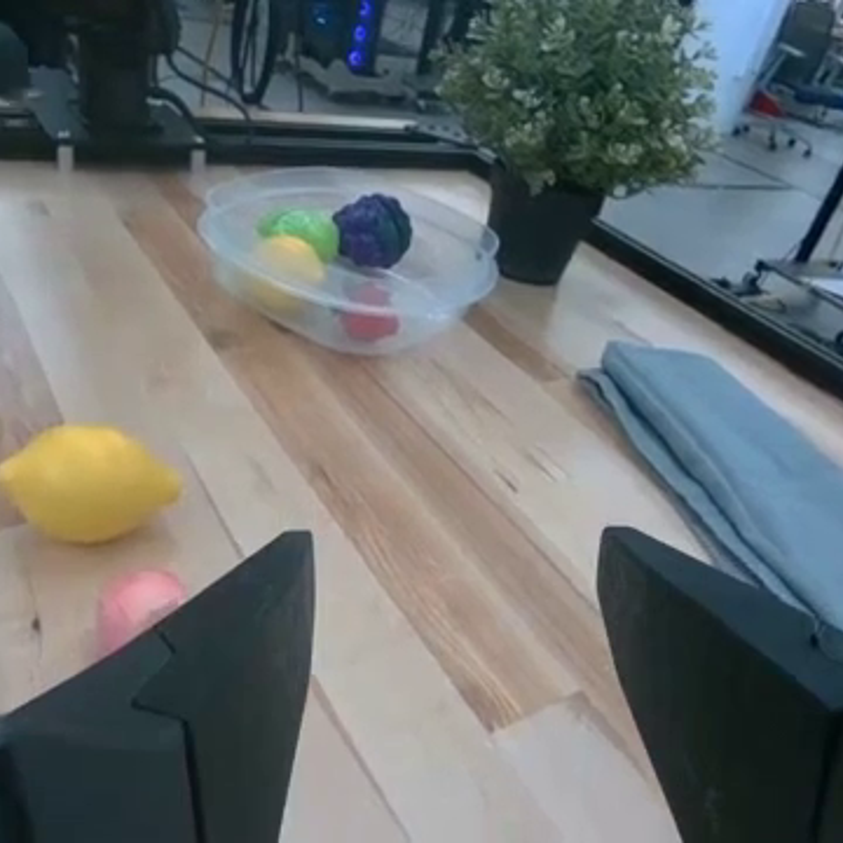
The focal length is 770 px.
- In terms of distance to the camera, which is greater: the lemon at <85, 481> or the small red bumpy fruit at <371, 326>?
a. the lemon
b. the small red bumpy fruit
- b. the small red bumpy fruit
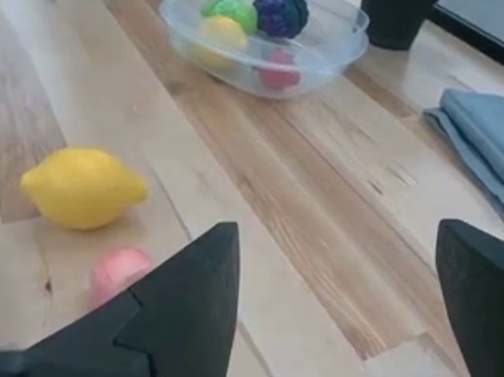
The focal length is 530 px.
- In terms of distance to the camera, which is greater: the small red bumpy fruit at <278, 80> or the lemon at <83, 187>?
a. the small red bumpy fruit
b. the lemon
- a. the small red bumpy fruit
